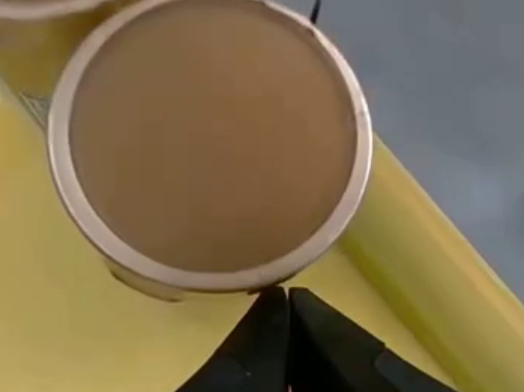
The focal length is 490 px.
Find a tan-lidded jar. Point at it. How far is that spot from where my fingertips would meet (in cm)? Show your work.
Where the fingertips would meet: pixel (293, 307), depth ≈ 10.9 cm
Tan-lidded jar: pixel (210, 132), depth ≈ 9.4 cm
Forward = object depth − fingertip depth = 9.4 − 10.9 = -1.5 cm
Right of the fingertips ≈ -1.7 cm
Down from the fingertips ≈ -3.6 cm
Distance = √(forward² + right² + down²) = √((-1.5)² + (-1.7)² + (-3.6)²) = 4.3 cm
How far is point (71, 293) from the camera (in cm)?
18.7
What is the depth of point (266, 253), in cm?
9.0
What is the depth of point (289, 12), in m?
0.10
